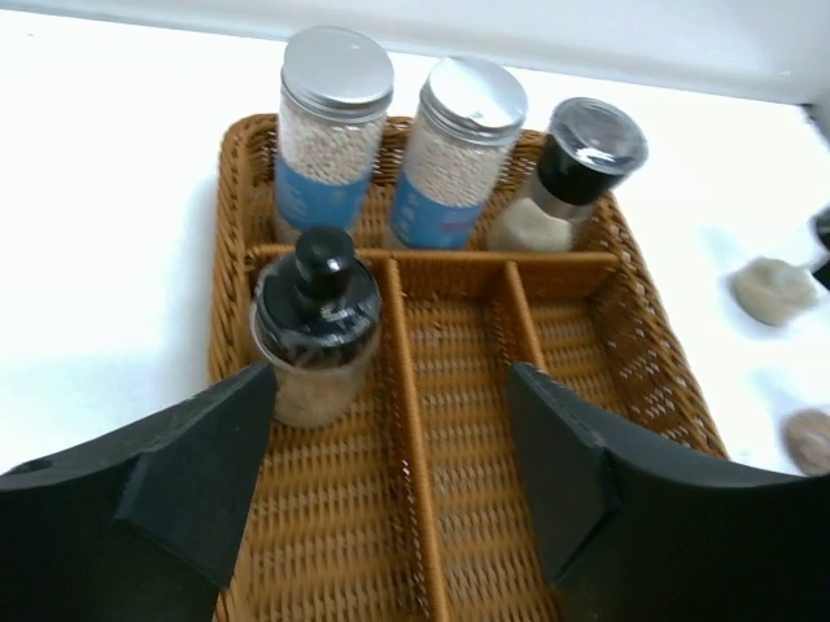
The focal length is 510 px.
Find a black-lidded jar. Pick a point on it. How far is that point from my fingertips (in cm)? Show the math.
Where the fingertips would meet: pixel (389, 374), depth ≈ 14.9 cm
Black-lidded jar: pixel (315, 310), depth ≈ 22.1 cm
Forward = object depth - fingertip depth = 22.1 - 14.9 = 7.2 cm
Right of the fingertips ≈ -3.5 cm
Down from the fingertips ≈ -2.0 cm
Straight-line distance = sqrt(forward^2 + right^2 + down^2) = sqrt(7.2^2 + (-3.5)^2 + (-2.0)^2) = 8.3 cm
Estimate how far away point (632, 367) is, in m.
0.36
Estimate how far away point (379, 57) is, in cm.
26.3
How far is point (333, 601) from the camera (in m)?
0.27
